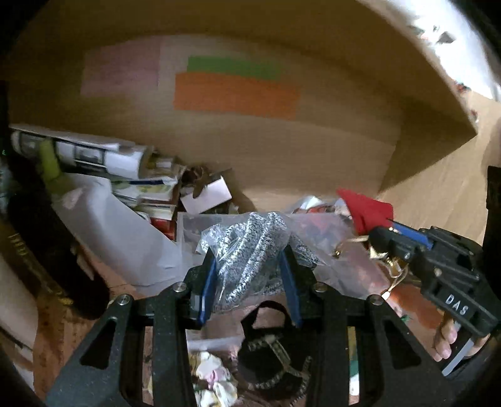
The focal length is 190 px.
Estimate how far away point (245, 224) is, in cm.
11.7
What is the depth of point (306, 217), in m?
0.288
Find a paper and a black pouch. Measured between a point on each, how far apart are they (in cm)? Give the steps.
Paper: pixel (214, 194), depth ≈ 27.7 cm
Black pouch: pixel (274, 356), depth ≈ 10.3 cm
Difference across the image ≈ 13.9 cm
Depth difference = 27.7 - 10.3 = 17.4 cm
Total distance = √(difference across the image² + depth difference²) = √(13.9² + 17.4²) = 22.3 cm
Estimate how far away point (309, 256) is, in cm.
11.9
